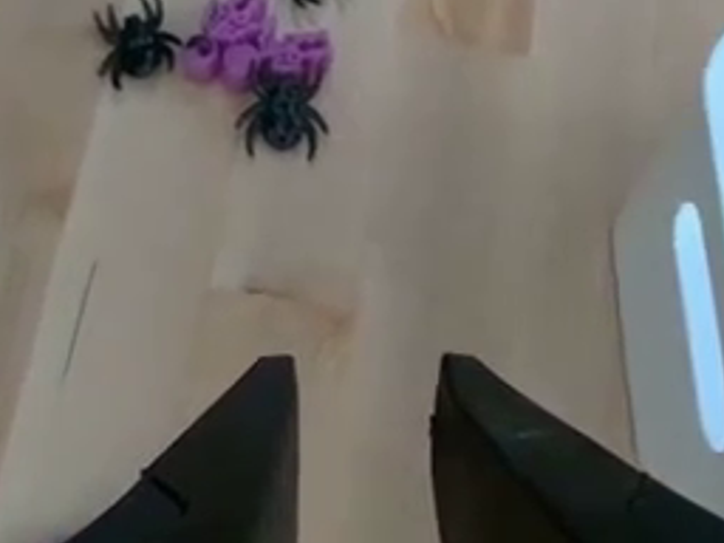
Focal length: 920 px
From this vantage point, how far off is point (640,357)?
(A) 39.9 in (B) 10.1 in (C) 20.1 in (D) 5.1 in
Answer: B
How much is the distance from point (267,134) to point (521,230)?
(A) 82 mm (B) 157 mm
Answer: A
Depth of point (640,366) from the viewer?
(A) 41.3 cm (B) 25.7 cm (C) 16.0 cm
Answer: B
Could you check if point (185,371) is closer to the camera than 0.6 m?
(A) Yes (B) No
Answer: A
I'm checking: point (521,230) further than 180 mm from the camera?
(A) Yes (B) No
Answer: A
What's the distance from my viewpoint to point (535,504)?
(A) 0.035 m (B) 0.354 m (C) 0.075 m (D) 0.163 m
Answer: C
